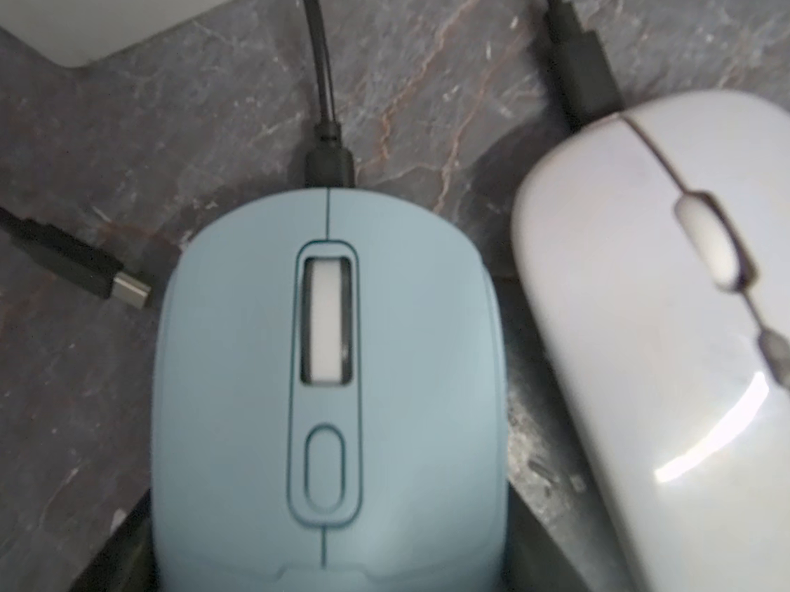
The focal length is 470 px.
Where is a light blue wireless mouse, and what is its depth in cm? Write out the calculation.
Pixel: (330, 441)
Endpoints: (152, 432), (506, 432)
Apparent size = 506 - 152 = 354 px
True size ~ 5.3 cm
Distance from the camera = focal length * true size / apparent size = 470 * 5.3 / 354 = 7.0 cm
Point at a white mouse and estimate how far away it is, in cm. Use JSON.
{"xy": [774, 415], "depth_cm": 7.0}
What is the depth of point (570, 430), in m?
0.096
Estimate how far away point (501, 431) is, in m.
0.070
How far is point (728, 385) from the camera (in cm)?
7.1
